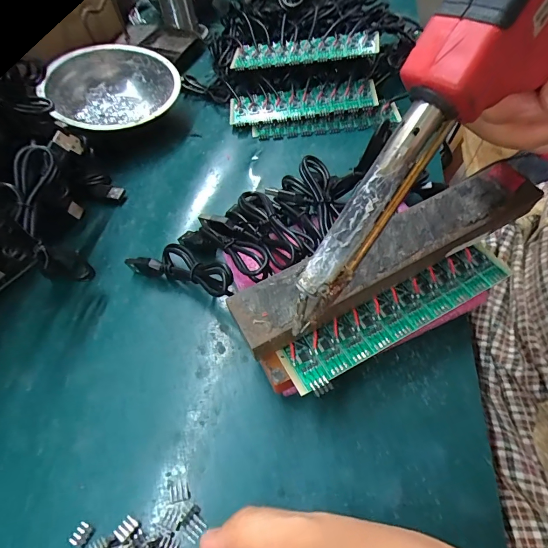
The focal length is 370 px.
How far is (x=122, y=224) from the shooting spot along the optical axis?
11.92 inches

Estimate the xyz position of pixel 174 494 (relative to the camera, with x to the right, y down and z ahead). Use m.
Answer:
(-0.050, 0.110, 0.186)

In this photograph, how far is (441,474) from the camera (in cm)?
18.1

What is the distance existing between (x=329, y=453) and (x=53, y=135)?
296 mm

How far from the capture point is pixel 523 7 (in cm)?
11.4

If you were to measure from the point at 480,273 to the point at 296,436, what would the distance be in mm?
140

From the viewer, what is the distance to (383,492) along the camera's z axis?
0.18 meters

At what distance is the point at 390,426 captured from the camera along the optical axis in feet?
0.64

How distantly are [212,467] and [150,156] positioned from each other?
27.6cm

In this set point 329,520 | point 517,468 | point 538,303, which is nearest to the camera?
point 329,520

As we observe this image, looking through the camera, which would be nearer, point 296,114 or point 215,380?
point 215,380

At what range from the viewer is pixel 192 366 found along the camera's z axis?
226 mm

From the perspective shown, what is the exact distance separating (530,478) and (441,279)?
0.15 metres

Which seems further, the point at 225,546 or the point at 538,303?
the point at 538,303

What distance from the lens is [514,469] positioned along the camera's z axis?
0.24 m

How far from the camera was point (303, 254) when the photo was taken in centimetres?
23.0

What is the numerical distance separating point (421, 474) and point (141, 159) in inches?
12.95

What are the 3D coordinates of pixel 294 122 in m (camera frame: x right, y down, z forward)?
(0.019, -0.146, 0.356)

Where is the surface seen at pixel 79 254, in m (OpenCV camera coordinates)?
(-0.153, -0.015, 0.292)

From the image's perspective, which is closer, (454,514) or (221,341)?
(454,514)

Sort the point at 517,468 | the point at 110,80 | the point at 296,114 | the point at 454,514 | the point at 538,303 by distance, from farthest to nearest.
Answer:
the point at 110,80 > the point at 296,114 > the point at 538,303 > the point at 517,468 > the point at 454,514

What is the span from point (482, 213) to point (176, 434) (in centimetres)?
20.9

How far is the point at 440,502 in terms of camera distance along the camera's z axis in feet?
0.57
